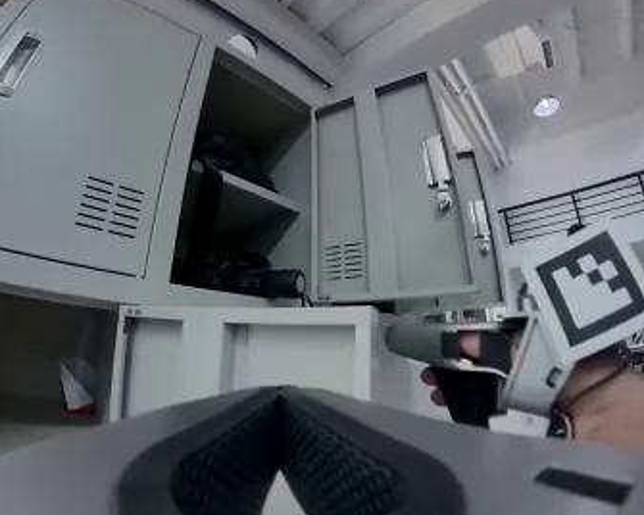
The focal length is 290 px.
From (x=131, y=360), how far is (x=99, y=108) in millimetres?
290

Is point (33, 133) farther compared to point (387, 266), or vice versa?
point (387, 266)

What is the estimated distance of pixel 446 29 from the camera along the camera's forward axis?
1.104 meters

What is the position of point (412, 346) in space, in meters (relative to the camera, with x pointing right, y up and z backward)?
(0.067, -0.065, -0.208)

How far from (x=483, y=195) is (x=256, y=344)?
0.700 m

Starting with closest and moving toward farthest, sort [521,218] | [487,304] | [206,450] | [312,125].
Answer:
1. [206,450]
2. [312,125]
3. [487,304]
4. [521,218]

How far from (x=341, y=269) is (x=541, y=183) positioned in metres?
5.105

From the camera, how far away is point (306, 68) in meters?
1.391

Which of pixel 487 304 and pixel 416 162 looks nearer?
pixel 416 162

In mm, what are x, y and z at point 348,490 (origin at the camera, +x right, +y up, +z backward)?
(10, -66, -71)

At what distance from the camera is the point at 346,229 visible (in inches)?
19.27

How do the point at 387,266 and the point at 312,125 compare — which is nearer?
the point at 387,266

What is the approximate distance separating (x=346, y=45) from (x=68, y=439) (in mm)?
1894

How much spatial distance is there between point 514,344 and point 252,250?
1.763 ft

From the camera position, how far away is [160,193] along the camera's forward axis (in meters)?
0.304

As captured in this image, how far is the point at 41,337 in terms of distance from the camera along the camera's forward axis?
38.2cm

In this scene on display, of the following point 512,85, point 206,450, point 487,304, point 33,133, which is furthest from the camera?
point 512,85

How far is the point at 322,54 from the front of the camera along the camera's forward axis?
1.367 m

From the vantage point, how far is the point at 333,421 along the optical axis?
8.5 cm

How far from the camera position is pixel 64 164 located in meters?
0.221

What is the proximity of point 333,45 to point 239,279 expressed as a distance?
163.9cm

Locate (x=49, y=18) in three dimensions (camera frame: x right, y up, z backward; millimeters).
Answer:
(-329, 306, -198)

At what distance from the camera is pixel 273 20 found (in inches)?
43.78
